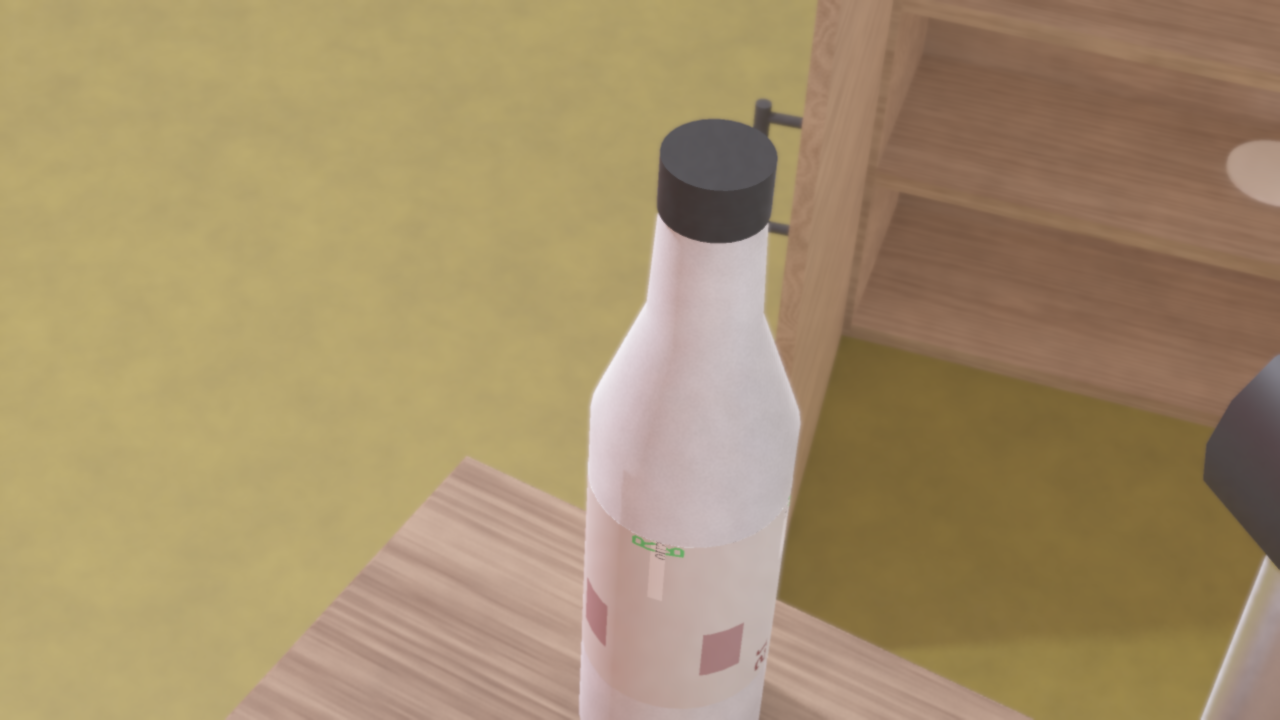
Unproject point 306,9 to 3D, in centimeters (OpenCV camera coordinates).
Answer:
(-38.5, -40.4, 226.6)

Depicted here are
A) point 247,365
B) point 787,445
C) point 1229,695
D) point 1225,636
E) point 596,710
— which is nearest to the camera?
point 1229,695

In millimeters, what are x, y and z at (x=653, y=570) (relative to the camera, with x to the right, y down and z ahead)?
(4, 60, 564)

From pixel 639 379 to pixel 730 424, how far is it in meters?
0.03

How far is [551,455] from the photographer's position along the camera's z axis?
5.791 ft

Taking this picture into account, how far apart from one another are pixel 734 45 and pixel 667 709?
1.71 metres

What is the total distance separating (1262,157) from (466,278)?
760 mm

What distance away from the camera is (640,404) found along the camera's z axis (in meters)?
0.54

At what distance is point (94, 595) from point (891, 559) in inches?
26.43

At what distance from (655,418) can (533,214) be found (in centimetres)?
149.3

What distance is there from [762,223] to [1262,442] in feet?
0.44

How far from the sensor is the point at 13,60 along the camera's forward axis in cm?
216.8

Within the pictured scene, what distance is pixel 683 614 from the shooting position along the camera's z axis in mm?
574

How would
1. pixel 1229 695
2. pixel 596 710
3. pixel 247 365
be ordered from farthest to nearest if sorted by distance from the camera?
pixel 247 365
pixel 596 710
pixel 1229 695

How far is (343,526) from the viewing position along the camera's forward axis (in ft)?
5.55

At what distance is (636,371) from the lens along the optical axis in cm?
53.5

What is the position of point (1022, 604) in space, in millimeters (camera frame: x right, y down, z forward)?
(324, 207, 1662)

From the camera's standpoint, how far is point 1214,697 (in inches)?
20.83

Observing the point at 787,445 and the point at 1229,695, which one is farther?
the point at 787,445

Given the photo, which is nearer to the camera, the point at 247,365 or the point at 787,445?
the point at 787,445

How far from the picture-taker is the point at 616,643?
59.5 cm

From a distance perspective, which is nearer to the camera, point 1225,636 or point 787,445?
point 787,445

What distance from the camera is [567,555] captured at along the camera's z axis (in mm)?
702
